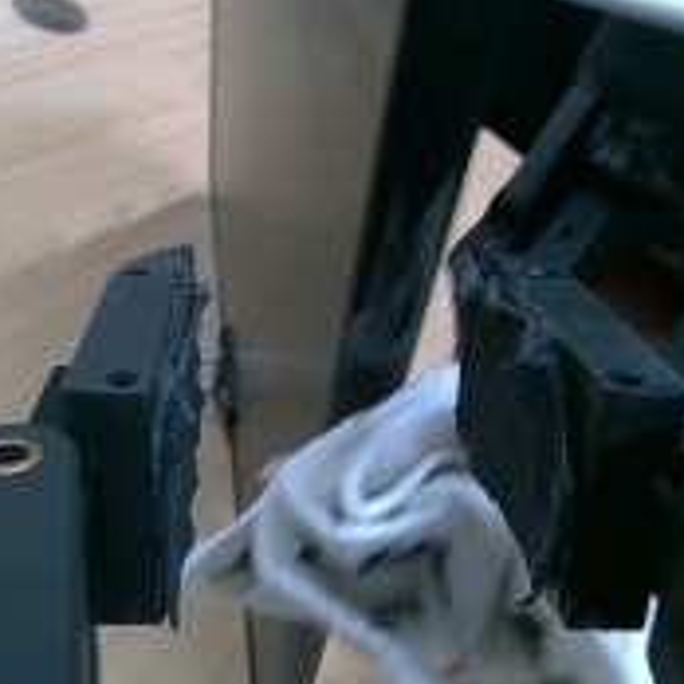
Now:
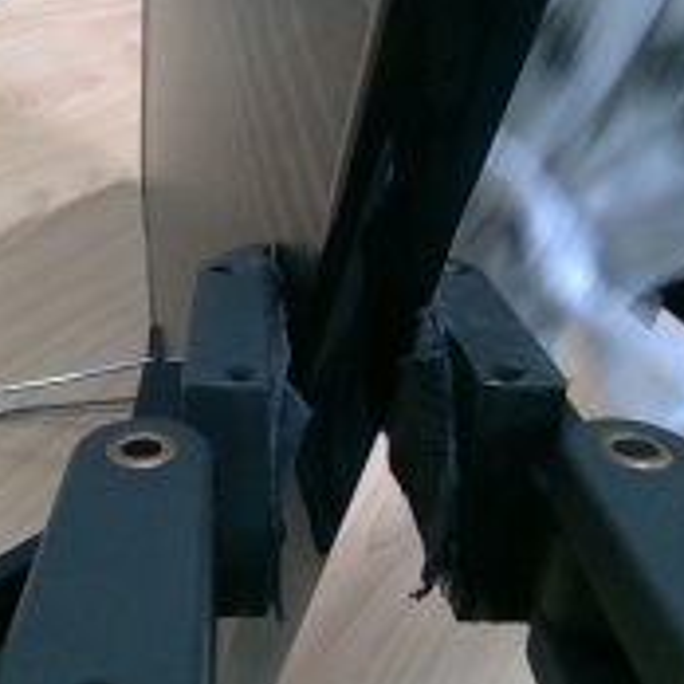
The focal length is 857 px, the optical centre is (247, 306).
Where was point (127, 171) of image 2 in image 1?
[199, 186]
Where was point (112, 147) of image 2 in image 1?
[186, 165]
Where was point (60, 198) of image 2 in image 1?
[140, 211]
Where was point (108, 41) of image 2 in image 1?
[183, 68]
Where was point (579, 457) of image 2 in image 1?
on the gripper
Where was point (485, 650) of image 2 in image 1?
hidden
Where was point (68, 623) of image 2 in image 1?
on the gripper
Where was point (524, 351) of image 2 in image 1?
on the gripper
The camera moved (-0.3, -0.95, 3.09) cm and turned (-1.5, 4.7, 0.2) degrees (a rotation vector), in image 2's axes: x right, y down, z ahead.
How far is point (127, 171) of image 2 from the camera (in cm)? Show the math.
Match in image 1: (199, 186)
Lens distortion: small
With the camera's turn undone = (199, 186) rotated by (1.5, -4.7, -0.2) degrees = (127, 162)
Parallax in y = 162 - 171 = -9 px, too small to triangulate
Estimated depth ≈ 45.0 cm
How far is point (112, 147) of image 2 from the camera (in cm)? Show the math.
Match in image 1: (186, 165)
Lens distortion: small
With the camera's turn undone = (186, 165) rotated by (1.5, -4.7, -0.2) degrees = (114, 141)
Parallax in y = 141 - 147 = -6 px, too small to triangulate
Estimated depth ≈ 45.8 cm
